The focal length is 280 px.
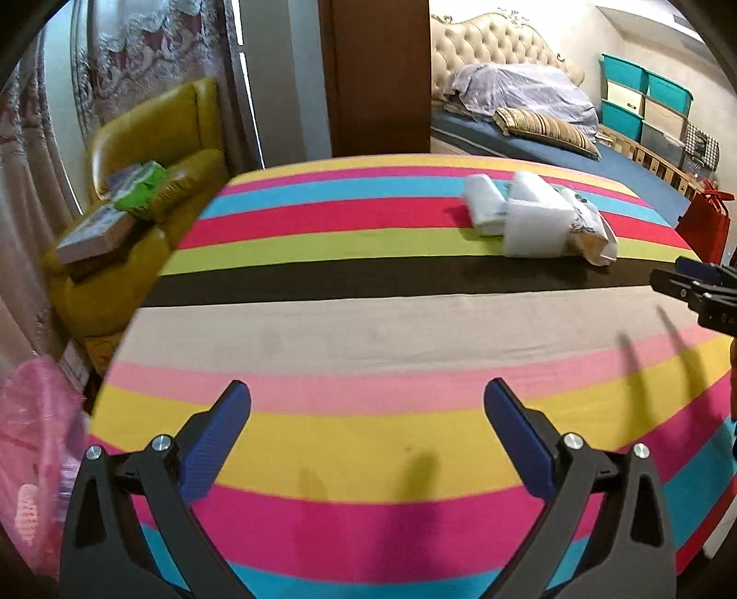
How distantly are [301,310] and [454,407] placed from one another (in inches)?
4.56

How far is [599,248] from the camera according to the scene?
183 mm

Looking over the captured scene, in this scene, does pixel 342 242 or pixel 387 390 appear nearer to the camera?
pixel 387 390

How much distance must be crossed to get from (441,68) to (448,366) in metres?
2.012

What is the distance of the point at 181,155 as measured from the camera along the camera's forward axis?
39.00 inches

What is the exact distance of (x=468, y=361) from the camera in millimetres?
153

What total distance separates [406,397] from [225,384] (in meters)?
0.106

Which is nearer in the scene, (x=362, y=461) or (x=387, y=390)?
(x=362, y=461)

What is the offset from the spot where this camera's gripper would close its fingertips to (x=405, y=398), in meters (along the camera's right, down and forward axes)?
(0.019, 0.015, 0.011)

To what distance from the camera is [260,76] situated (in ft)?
3.200

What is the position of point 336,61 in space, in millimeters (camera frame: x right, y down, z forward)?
(-73, -557, 471)

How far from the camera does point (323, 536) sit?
9.3 cm

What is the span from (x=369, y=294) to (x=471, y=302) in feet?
0.232

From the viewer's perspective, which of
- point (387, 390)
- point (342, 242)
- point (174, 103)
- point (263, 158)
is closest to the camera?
point (387, 390)

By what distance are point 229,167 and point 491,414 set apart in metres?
1.748

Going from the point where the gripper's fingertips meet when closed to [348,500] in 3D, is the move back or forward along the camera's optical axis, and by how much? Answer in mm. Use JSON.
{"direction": "back", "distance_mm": 25}

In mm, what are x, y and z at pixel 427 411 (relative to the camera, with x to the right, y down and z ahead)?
(30, 55, 135)

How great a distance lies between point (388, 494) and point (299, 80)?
60.32 inches

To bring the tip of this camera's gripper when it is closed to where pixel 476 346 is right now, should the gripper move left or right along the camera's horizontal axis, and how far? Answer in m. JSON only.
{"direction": "right", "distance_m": 0.065}

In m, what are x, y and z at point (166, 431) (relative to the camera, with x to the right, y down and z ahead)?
(-0.122, 0.078, 0.126)

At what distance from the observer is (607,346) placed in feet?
0.483

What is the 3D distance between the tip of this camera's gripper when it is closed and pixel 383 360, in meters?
0.029

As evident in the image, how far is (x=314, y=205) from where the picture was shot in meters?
0.296

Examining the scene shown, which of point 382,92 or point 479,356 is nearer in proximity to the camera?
point 479,356

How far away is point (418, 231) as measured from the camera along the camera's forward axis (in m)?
0.245

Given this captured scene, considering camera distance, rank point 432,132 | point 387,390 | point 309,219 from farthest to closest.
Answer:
1. point 432,132
2. point 309,219
3. point 387,390

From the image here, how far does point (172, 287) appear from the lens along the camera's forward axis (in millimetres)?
218
